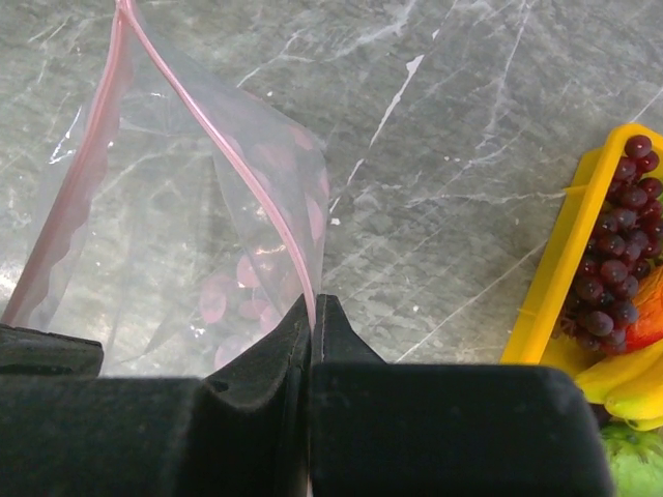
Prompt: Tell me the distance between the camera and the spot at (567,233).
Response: 40.8 centimeters.

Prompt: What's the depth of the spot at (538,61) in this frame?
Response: 43.4 centimeters.

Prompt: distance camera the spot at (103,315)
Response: 39.4 centimeters.

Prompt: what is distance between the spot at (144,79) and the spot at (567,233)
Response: 40.2 centimeters.

